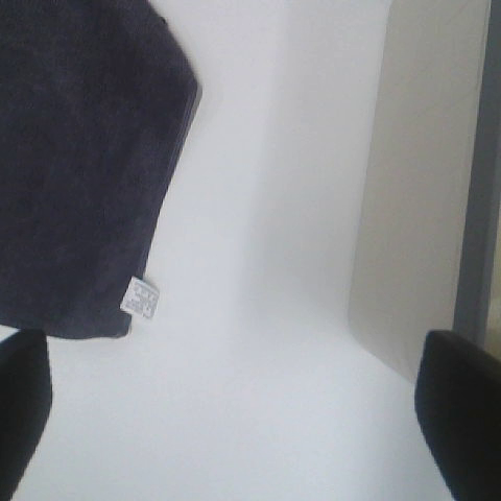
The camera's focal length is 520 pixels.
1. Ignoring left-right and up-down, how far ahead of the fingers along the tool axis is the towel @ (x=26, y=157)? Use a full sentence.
Counting only the direction the gripper points, the towel @ (x=26, y=157) is ahead of the jaw tips by 27.1 centimeters.
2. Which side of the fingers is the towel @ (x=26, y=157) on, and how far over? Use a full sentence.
Measured left/right from the fingertips, the towel @ (x=26, y=157) sits 14.2 centimeters left.
